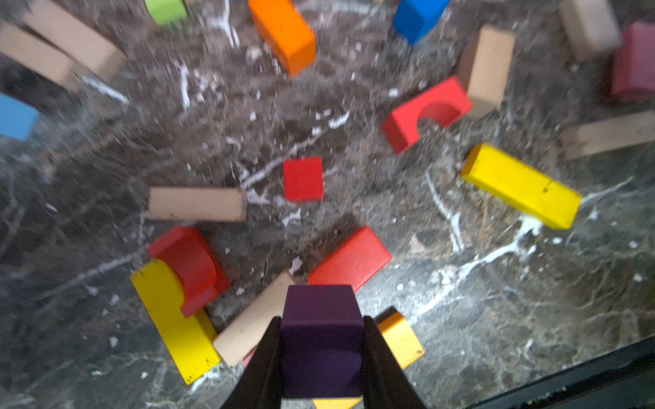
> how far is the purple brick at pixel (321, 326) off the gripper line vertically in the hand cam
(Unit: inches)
Up 0.6 inches.
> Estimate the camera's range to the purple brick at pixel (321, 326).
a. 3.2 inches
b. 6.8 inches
a. 3.2 inches
